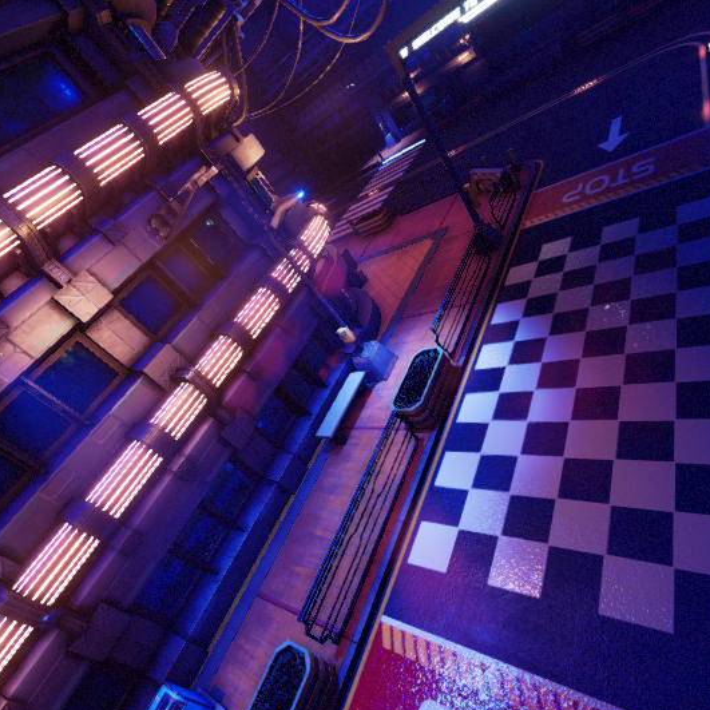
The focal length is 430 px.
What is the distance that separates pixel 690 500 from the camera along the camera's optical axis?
266 inches

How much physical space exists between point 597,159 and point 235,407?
1584 centimetres

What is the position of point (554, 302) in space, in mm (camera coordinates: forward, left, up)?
(11957, -5584, 1439)

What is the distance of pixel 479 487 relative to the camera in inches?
361

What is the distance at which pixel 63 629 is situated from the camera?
8.01 m

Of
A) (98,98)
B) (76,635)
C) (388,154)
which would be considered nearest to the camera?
(76,635)

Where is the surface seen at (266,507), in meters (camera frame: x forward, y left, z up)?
(11.77, 2.44, -4.24)

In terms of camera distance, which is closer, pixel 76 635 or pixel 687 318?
pixel 76 635

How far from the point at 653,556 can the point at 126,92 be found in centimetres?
1430

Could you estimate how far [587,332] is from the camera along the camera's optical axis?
10.5m

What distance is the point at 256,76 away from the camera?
41263 millimetres

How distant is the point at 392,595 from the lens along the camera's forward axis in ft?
28.1

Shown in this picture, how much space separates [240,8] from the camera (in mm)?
15446

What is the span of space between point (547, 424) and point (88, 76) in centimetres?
1325

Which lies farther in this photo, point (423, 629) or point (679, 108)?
point (679, 108)

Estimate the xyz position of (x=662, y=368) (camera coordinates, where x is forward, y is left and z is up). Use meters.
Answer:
(8.65, -6.27, -0.29)

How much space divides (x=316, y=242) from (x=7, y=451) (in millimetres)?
9138

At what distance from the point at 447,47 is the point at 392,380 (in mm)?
31030

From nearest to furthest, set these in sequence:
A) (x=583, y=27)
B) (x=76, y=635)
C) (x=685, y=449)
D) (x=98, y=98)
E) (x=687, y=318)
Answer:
(x=685, y=449) < (x=76, y=635) < (x=687, y=318) < (x=98, y=98) < (x=583, y=27)

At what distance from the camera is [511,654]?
21.9 feet

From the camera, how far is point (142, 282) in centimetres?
1082

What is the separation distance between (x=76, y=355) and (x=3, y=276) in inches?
81.2

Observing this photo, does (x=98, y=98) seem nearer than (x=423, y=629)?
No
